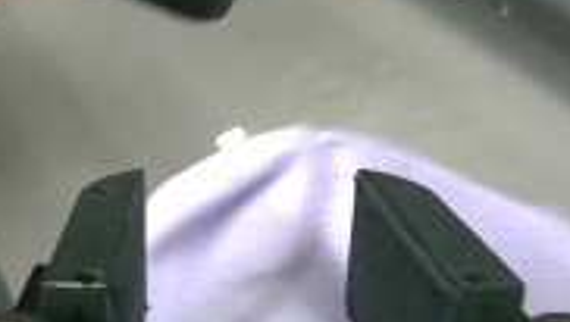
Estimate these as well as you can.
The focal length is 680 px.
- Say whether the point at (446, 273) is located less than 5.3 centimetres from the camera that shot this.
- no
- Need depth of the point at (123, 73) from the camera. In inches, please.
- 8.8 inches.
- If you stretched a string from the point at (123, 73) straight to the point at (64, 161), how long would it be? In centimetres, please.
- 3.8 centimetres
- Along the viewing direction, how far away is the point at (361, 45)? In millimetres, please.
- I'd estimate 217 millimetres.
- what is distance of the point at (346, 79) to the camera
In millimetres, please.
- 210 millimetres.
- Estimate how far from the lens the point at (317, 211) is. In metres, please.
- Roughly 0.180 metres from the viewpoint.
